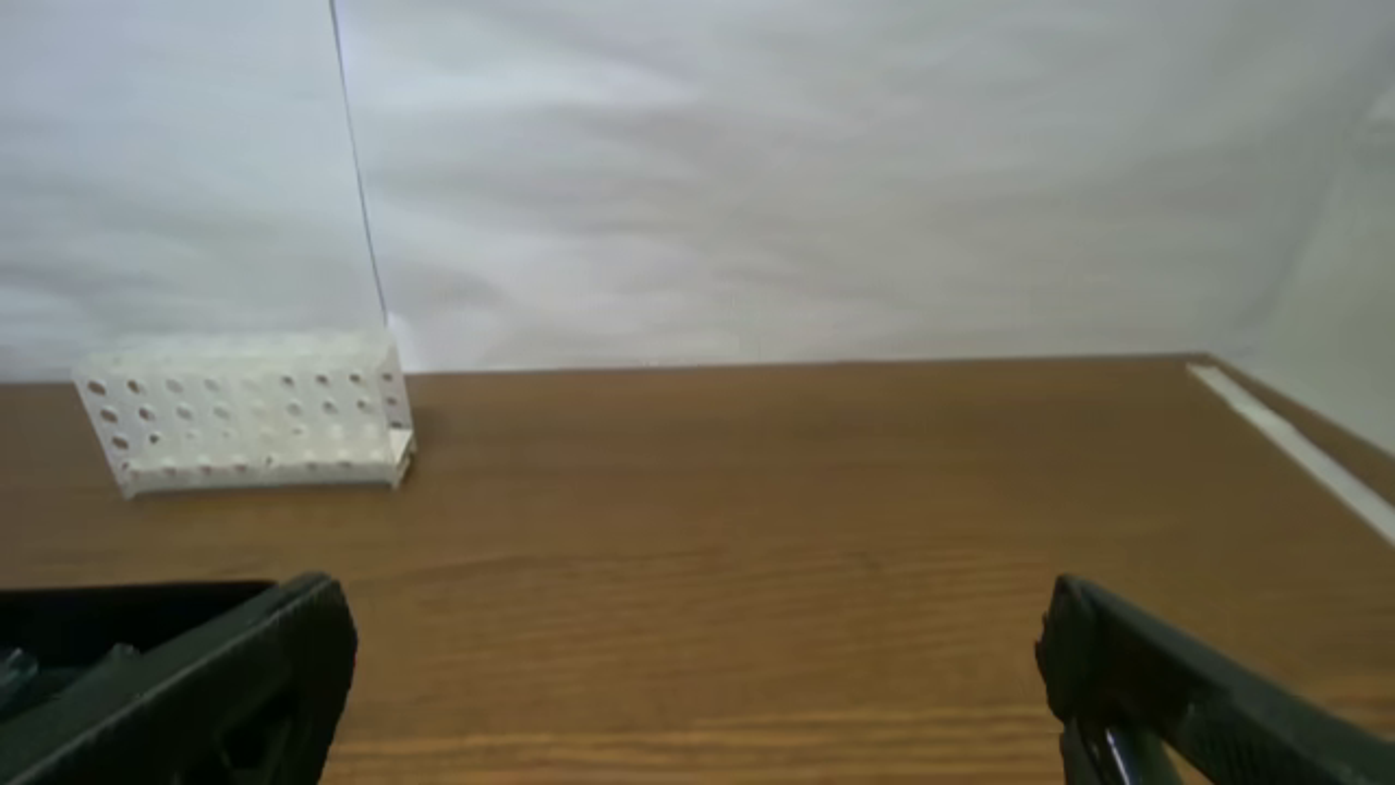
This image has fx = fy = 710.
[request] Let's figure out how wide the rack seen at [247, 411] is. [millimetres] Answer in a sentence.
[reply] The rack seen at [247, 411] measures 99 millimetres across.
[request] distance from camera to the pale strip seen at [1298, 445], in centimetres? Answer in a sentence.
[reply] The range from the camera to the pale strip seen at [1298, 445] is 53.0 centimetres.
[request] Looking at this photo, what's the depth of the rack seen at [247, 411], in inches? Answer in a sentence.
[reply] The rack seen at [247, 411] appears at a camera distance of 17.4 inches.
